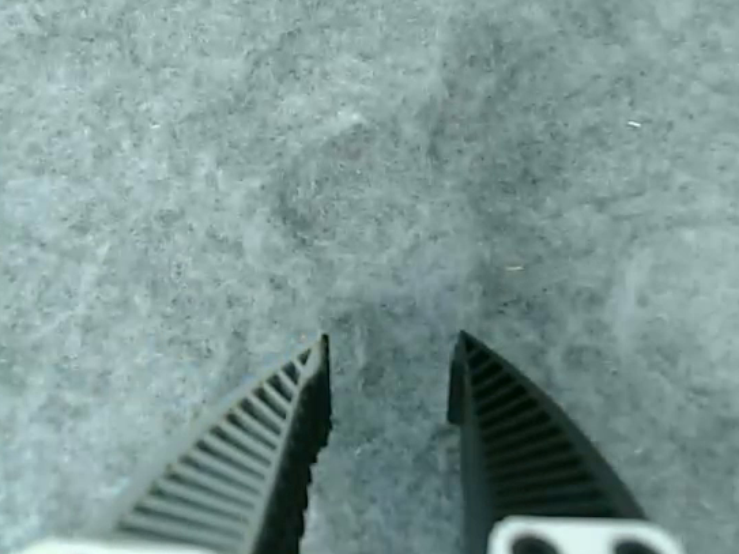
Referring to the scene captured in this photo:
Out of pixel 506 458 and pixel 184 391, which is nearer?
pixel 506 458

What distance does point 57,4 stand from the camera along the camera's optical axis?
180 millimetres

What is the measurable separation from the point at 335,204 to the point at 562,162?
0.196ft

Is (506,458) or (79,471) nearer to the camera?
(506,458)

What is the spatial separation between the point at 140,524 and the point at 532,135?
12.6cm

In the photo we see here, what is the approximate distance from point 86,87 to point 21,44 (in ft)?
0.084

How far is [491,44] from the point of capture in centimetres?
16.3

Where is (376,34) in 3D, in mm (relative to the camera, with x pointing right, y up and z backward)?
(2, 65, -166)

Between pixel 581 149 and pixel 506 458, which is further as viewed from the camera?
pixel 581 149

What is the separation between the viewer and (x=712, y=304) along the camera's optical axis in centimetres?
14.4

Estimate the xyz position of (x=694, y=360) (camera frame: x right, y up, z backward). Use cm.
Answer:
(7.7, -2.0, -14.3)

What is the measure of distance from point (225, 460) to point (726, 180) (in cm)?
13.4

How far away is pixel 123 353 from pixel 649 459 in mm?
131

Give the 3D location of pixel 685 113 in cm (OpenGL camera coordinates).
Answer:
(8.0, 4.2, -15.4)

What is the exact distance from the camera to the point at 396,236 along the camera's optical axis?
0.157m

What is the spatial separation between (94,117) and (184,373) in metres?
0.075

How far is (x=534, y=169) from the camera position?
15.8 centimetres

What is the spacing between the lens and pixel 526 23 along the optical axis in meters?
0.163

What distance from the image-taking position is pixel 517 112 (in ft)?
0.525

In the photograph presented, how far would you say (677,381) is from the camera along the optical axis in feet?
0.470

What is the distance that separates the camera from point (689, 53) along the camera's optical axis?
15.6cm
